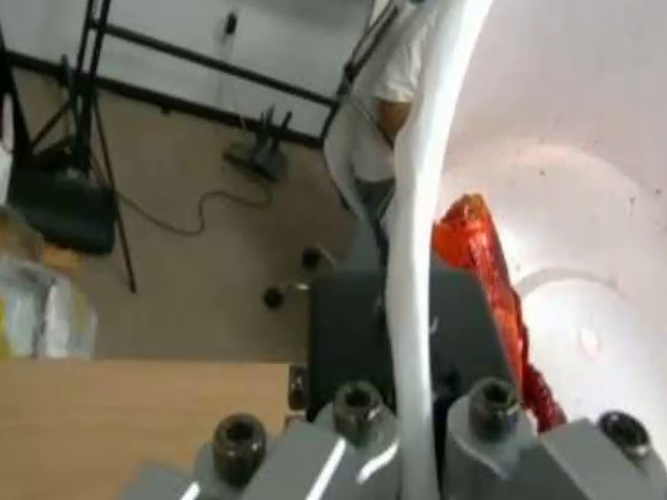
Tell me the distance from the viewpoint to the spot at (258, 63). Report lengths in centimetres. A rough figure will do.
~302 centimetres
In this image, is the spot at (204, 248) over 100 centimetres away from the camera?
Yes
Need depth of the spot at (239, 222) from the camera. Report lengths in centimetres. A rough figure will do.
~265 centimetres
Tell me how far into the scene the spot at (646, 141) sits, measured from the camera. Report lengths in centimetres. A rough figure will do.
~23 centimetres
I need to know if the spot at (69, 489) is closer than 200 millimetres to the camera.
No
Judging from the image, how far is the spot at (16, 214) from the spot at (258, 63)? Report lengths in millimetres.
~1496 millimetres
